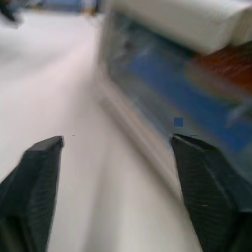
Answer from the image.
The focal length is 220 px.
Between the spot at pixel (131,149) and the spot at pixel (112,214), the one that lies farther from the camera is the spot at pixel (131,149).
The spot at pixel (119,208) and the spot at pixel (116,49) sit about 19.9 centimeters from each other.
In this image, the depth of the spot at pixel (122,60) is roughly 30.3 centimeters.
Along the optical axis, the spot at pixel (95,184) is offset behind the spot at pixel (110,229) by 3.2 centimeters.
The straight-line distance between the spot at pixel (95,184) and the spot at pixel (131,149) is 6.8 centimeters.
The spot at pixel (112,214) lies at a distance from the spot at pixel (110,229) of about 1.4 centimeters.
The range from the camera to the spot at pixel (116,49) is 29.4 centimeters.
